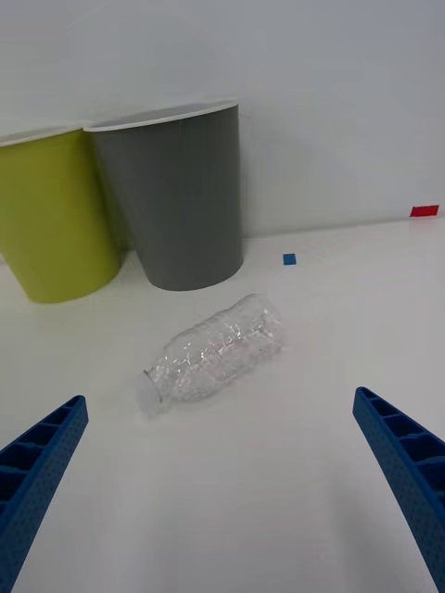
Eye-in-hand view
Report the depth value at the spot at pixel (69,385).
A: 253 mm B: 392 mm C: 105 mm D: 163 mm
B
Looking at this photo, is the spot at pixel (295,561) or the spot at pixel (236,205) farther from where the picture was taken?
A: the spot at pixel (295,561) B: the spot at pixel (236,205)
B
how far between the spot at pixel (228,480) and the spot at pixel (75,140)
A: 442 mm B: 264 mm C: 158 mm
A
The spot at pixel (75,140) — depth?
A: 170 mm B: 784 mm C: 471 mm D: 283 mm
C
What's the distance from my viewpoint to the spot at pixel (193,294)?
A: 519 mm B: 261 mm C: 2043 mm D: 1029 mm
A
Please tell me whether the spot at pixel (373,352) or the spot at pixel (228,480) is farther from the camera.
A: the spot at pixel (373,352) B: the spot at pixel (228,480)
A
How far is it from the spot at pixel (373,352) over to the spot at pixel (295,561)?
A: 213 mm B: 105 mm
A
